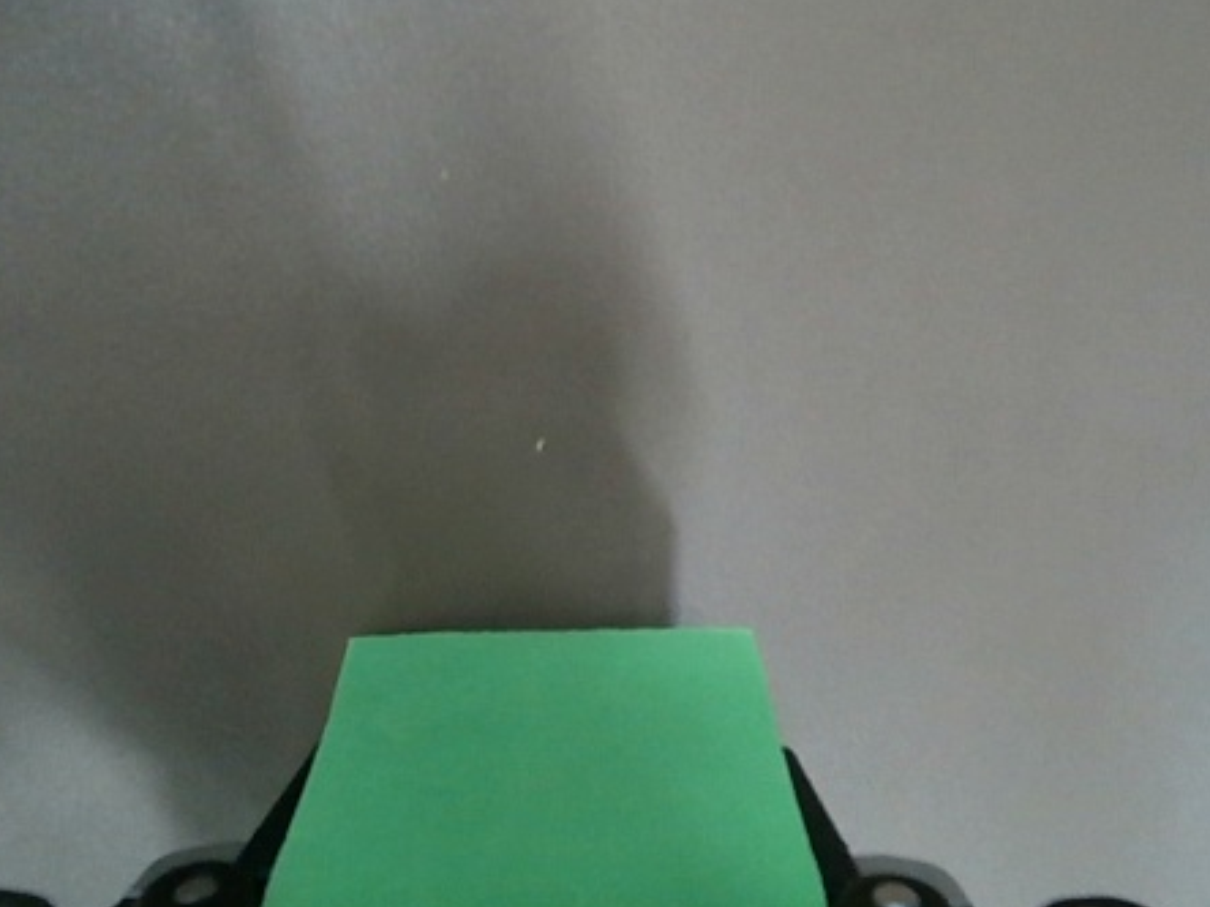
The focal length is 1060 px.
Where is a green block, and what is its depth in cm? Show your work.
Location: (540, 802)
Opposite edges: (297, 809), (790, 793)
Size in the image = √((790 - 297)² + (809 - 793)²) = 493 px
Actual size ≈ 5.7 cm
Depth = focal length · actual size / size in the image = 1060 · 5.7 / 493 = 12.3 cm
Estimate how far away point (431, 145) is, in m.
0.14
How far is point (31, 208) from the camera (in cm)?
12.2
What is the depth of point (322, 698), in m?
0.16
